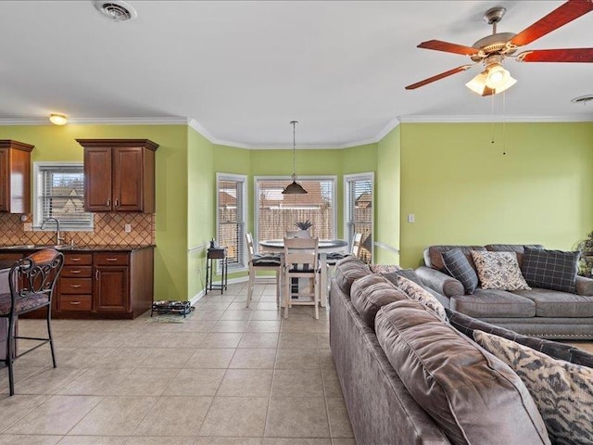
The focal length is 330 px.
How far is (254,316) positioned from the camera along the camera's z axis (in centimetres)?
429

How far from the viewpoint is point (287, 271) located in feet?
14.4

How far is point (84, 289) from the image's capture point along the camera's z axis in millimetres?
4125

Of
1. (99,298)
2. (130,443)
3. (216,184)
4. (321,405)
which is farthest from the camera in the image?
(216,184)

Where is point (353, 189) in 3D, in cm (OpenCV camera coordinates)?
(109, -63, 633)

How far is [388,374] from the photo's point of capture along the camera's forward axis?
121 cm

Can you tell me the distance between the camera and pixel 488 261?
3711mm

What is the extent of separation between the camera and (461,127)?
14.9ft

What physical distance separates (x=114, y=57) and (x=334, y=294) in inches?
109

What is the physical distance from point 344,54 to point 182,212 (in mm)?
3046

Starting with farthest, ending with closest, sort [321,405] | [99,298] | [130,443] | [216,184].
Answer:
[216,184]
[99,298]
[321,405]
[130,443]

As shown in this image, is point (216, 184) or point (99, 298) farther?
point (216, 184)

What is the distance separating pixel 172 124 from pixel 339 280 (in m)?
3.39

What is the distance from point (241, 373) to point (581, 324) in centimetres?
330

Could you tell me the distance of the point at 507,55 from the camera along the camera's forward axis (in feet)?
7.33

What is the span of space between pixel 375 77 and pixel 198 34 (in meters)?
1.70

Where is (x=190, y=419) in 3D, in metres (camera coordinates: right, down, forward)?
(-0.69, 1.28, 2.14)

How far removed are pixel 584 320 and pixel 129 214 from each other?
17.9 ft

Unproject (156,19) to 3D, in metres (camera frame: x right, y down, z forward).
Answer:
(-0.97, -1.41, 2.30)

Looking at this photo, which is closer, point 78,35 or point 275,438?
point 275,438

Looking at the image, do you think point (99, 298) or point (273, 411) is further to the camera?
point (99, 298)

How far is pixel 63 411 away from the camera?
7.33 feet

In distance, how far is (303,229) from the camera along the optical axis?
5.18 metres
